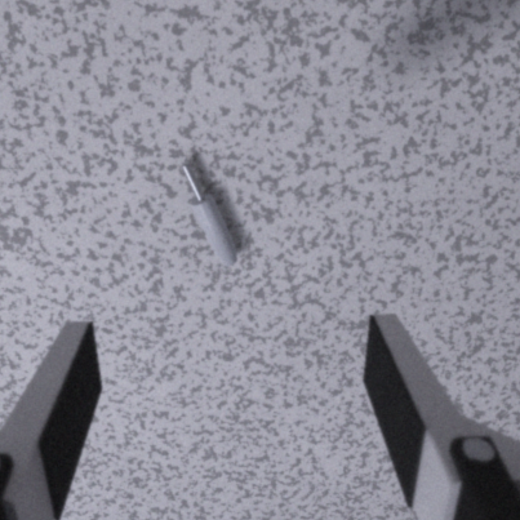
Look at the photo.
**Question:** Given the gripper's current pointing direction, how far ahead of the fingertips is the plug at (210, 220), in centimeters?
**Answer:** Estimated 10.5 centimeters.

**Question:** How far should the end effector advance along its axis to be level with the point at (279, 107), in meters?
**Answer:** About 0.114 meters along the axis.

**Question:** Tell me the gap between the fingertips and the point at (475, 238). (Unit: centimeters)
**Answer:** 16.6 centimeters.

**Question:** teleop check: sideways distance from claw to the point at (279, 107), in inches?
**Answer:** Probably 0.8 inches right.

